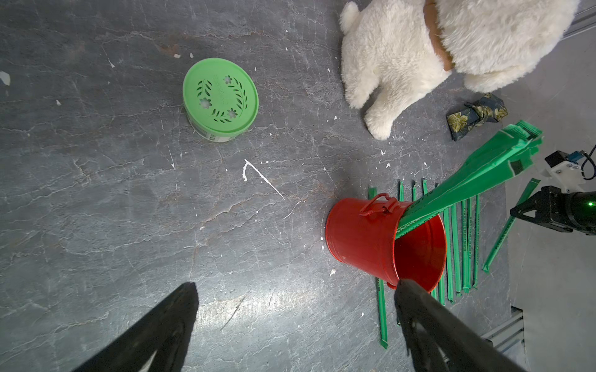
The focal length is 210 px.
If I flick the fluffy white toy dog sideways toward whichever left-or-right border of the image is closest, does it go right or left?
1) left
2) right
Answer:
2)
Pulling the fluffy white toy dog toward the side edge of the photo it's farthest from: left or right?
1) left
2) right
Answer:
1)
